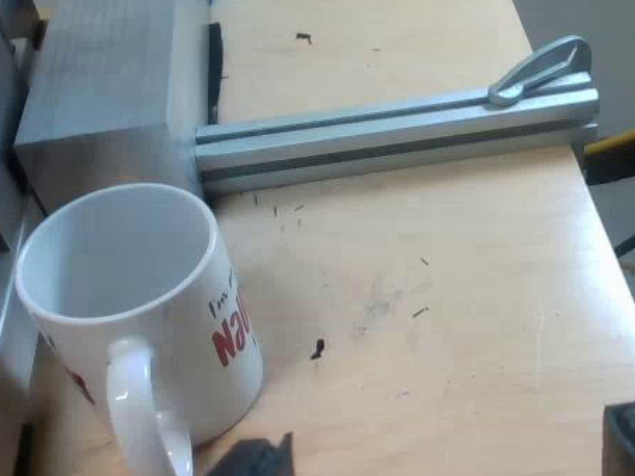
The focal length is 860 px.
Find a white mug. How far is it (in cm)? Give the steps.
Pixel: (125, 282)
Endpoints: (78, 200), (228, 427)
Size in pixels = sqrt((228 - 78)**2 + (427 - 200)**2) = 272 px
True size ~ 12.1 cm
Depth = focal length * true size / size in pixels = 860 * 12.1 / 272 = 38.3 cm
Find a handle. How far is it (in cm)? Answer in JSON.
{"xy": [153, 438], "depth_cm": 32.2}
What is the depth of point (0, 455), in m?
0.364
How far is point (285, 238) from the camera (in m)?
0.490
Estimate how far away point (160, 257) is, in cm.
40.3
